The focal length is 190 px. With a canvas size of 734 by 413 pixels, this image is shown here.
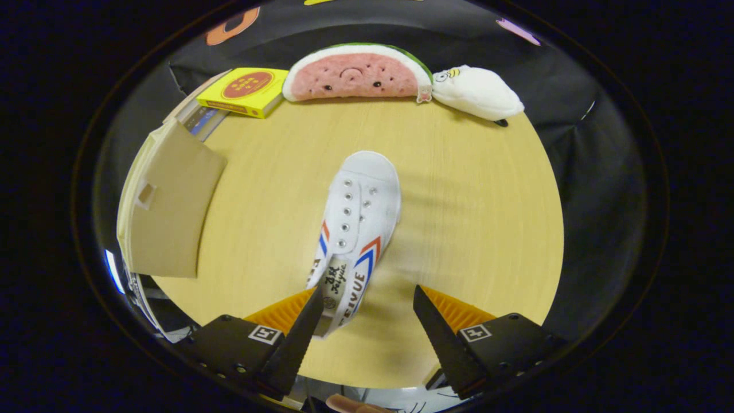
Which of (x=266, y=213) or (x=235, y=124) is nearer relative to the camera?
(x=266, y=213)

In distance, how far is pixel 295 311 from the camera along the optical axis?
9.9 cm

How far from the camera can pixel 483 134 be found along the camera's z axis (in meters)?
0.278

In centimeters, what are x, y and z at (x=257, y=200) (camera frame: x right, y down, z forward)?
(-17.0, -1.8, 23.5)

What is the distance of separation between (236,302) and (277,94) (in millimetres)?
454

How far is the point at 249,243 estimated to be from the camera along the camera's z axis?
0.210 meters

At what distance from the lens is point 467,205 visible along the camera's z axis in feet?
0.752

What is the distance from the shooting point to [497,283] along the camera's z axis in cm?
18.7

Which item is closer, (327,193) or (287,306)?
(287,306)

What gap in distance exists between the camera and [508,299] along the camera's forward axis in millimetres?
175

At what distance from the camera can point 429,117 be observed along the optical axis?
0.287 meters

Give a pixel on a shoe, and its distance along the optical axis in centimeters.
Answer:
(359, 223), 17.7 centimeters

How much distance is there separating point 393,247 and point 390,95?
1.006ft

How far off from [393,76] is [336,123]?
0.465 feet

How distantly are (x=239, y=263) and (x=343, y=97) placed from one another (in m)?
0.376

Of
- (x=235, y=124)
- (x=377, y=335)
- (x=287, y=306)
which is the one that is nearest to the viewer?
(x=287, y=306)

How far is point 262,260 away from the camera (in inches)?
7.94

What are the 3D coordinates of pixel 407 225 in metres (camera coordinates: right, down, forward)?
(0.042, 0.020, 0.220)
